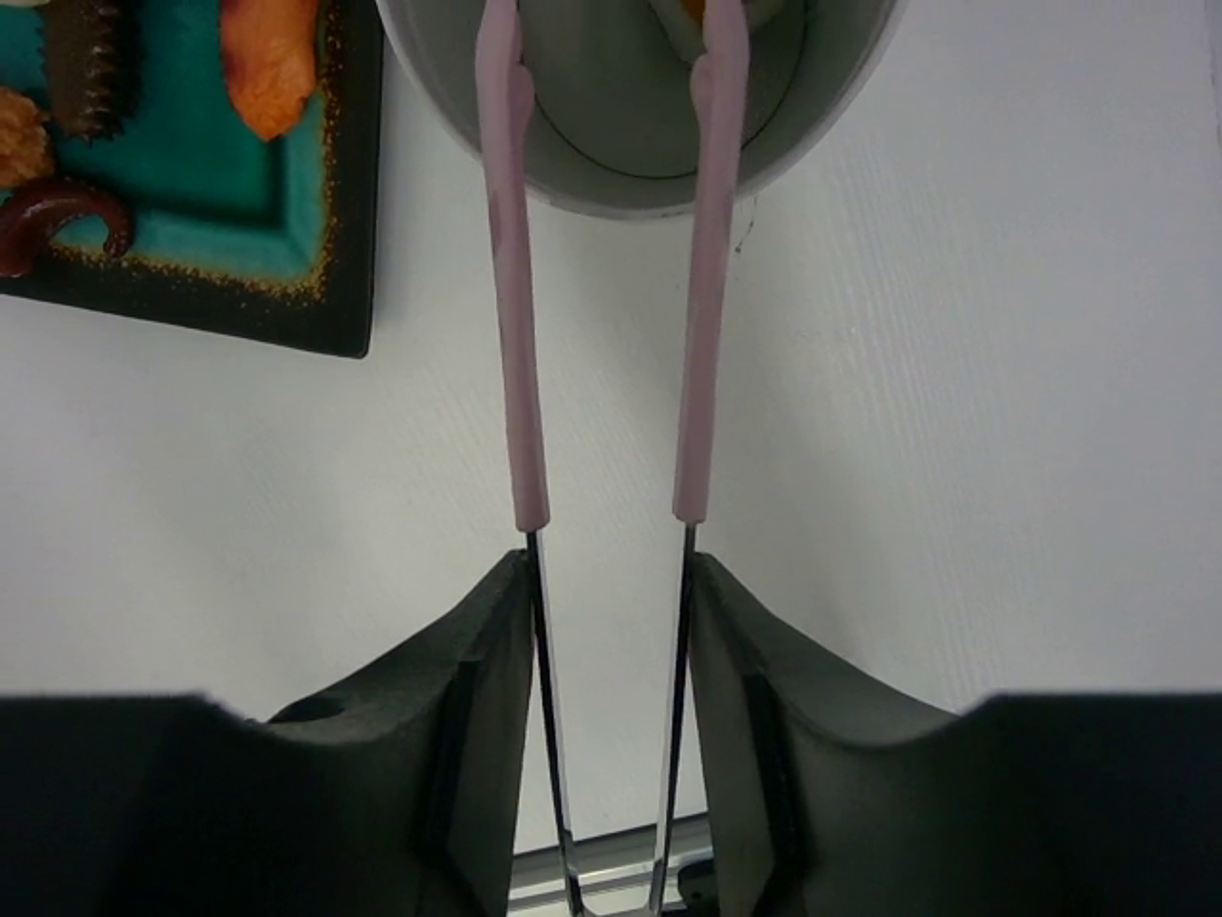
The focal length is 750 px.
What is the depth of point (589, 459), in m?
0.347
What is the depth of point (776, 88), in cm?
27.0
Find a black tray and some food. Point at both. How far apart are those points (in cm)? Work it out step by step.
Black tray: at (191, 318), depth ~ 31.1 cm
Food: at (268, 58), depth ~ 26.1 cm
Offset across the image ~ 9.9 cm
Depth offset = 31.1 - 26.1 = 5.0 cm
Straight-line distance = sqrt(offset across the image**2 + depth offset**2) = sqrt(9.9**2 + 5.0**2) = 11.1 cm
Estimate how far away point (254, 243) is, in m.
0.307
